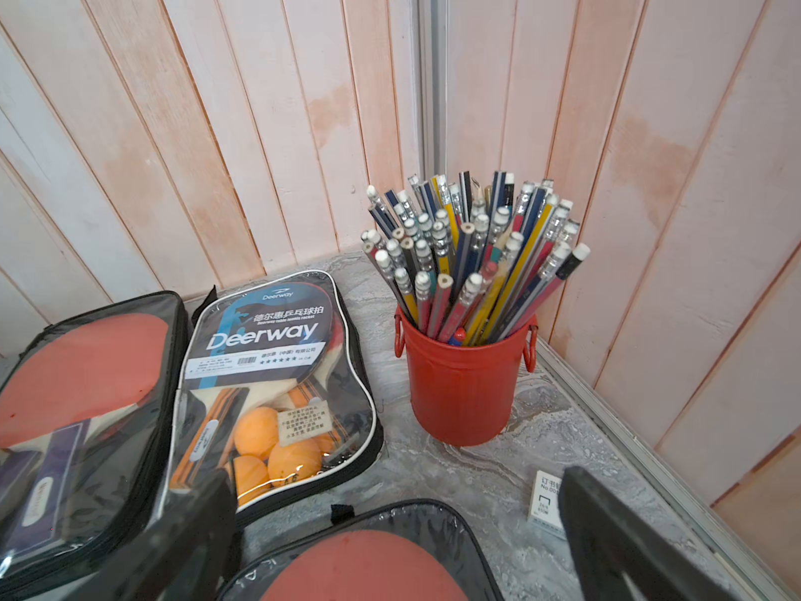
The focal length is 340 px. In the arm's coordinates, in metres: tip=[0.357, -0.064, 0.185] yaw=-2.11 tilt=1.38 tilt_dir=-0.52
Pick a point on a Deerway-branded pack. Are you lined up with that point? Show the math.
Deerway-branded pack: pixel (274, 418)
Where the gripper would land if lowered straight down: below the image
Offset right in the image ≈ -0.131 m
Offset up in the image ≈ 0.125 m
Image right, in the arm's axes = (cos(yaw), sin(yaw)) = (cos(-2.11), sin(-2.11)) = (-0.513, -0.858)
Image up, in the arm's axes = (-sin(yaw), cos(yaw)) = (0.858, -0.513)
Move = offset right * image right + offset up * image up = -0.131 * (-0.513, -0.858) + 0.125 * (0.858, -0.513) = (0.174, 0.048) m
New position = tip + move = (0.357, -0.064) + (0.174, 0.048) = (0.531, -0.016) m
Distance to move = sqrt(0.174^2 + 0.048^2) = 0.180 m
Lined up (within 0.02 m)? 0.180 >= 0.02, so no
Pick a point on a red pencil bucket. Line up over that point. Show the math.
Red pencil bucket: pixel (461, 378)
Where the gripper would land if lowered straight down: below the image
Offset right in the image ≈ 0.027 m
Offset up in the image ≈ 0.106 m
Image right, in the arm's axes = (cos(yaw), sin(yaw)) = (cos(-2.11), sin(-2.11)) = (-0.513, -0.858)
Image up, in the arm's axes = (-sin(yaw), cos(yaw)) = (0.858, -0.513)
Move = offset right * image right + offset up * image up = 0.027 * (-0.513, -0.858) + 0.106 * (0.858, -0.513) = (0.077, -0.078) m
New position = tip + move = (0.357, -0.064) + (0.077, -0.078) = (0.434, -0.142) m
Distance to move = sqrt(0.077^2 + (-0.078)^2) = 0.110 m
Already lined up (within 0.02 m)? 0.110 >= 0.02, so no
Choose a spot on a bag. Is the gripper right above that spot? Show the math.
Bag: pixel (47, 489)
Where the gripper would land if lowered straight down: below the image
Offset right in the image ≈ -0.301 m
Offset up in the image ≈ 0.076 m
Image right, in the arm's axes = (cos(yaw), sin(yaw)) = (cos(-2.11), sin(-2.11)) = (-0.513, -0.858)
Image up, in the arm's axes = (-sin(yaw), cos(yaw)) = (0.858, -0.513)
Move = offset right * image right + offset up * image up = -0.301 * (-0.513, -0.858) + 0.076 * (0.858, -0.513) = (0.220, 0.219) m
New position = tip + move = (0.357, -0.064) + (0.220, 0.219) = (0.577, 0.155) m
Distance to move = sqrt(0.220^2 + 0.219^2) = 0.310 m
Lined up (within 0.02 m)? 0.310 >= 0.02, so no
